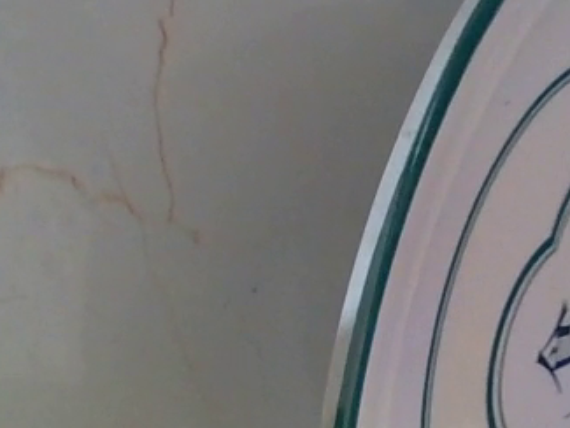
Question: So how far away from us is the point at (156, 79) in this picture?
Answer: 11.0 centimetres from the camera.

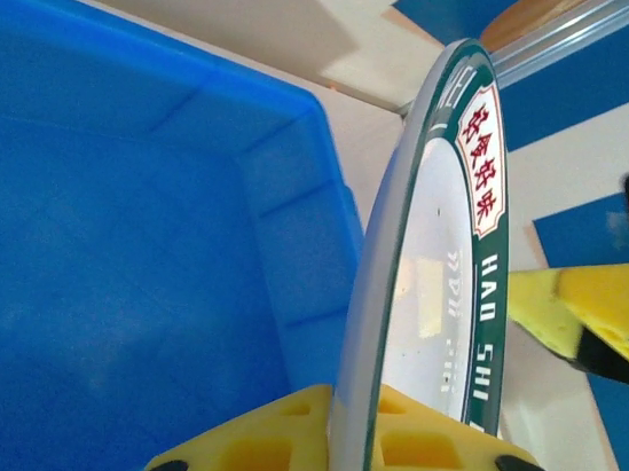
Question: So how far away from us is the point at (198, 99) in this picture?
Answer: 30.5 centimetres from the camera.

